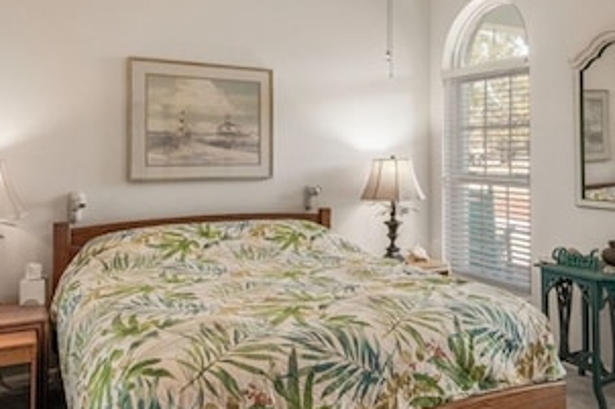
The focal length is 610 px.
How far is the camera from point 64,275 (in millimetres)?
3566

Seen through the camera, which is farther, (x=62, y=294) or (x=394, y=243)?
(x=394, y=243)

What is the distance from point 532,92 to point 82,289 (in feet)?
9.39

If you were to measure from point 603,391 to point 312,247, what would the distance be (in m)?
1.82

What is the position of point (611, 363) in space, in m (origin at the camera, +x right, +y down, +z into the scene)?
(1.68, 0.88, 3.23)

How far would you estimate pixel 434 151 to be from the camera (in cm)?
480

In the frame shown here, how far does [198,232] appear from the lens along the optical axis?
12.1 ft

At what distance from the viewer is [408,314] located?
7.60 feet

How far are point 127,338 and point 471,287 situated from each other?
4.66 feet

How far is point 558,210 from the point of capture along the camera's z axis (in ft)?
12.2

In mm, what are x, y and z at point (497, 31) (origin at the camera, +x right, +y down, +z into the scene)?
(1417, -1283, 4269)

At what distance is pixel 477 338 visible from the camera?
2.32 m

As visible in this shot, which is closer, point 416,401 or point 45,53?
point 416,401

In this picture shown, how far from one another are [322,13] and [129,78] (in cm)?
143

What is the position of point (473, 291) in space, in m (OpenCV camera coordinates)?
(0.73, 0.38, 2.60)

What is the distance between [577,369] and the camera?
136 inches

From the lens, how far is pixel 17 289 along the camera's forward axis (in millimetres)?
3700

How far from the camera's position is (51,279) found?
3.69 m

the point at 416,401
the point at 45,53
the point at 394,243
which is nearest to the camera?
the point at 416,401

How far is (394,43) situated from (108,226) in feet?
7.94

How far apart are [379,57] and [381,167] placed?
95cm

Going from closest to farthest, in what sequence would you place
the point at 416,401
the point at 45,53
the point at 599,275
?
the point at 416,401, the point at 599,275, the point at 45,53

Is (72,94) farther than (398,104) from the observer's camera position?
No
